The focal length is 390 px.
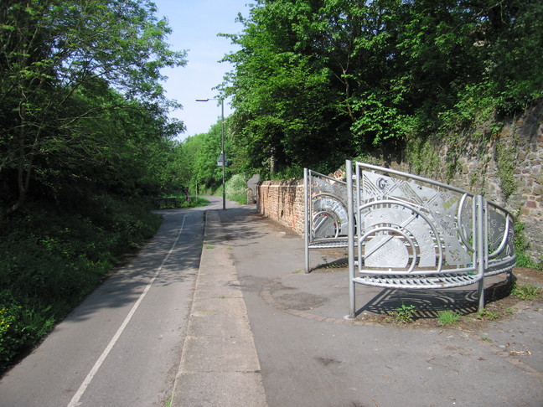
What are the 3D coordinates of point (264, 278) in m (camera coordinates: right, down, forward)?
(-0.16, 1.64, 8.47)

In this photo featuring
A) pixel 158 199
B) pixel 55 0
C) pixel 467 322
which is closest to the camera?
pixel 467 322

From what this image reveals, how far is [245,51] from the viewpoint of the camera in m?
18.7

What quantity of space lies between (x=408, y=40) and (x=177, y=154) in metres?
42.9

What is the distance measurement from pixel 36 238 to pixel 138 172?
13.2 metres

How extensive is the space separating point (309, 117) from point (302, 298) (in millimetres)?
9367

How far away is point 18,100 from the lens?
9562 mm

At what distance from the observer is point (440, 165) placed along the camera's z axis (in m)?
11.0

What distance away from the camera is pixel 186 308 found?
6.95m

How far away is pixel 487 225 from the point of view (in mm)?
5555

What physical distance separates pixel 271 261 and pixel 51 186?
7.12 metres

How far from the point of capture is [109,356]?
16.3 ft

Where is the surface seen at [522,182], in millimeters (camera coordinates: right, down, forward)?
(5278, -449, 8148)

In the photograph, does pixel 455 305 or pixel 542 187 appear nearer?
pixel 455 305

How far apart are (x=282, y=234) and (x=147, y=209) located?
16512 mm

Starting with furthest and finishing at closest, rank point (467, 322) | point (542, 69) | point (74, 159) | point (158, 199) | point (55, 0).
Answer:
point (158, 199)
point (74, 159)
point (55, 0)
point (542, 69)
point (467, 322)

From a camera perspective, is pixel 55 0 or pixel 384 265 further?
pixel 55 0

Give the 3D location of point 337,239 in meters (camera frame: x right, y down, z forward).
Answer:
(1.48, 0.80, 8.73)

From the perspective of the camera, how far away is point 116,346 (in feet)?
17.3

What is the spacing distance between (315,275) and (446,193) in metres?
3.80

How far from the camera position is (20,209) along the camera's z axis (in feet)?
36.0

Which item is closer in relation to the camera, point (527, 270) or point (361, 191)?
point (361, 191)

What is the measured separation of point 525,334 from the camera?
14.9 ft
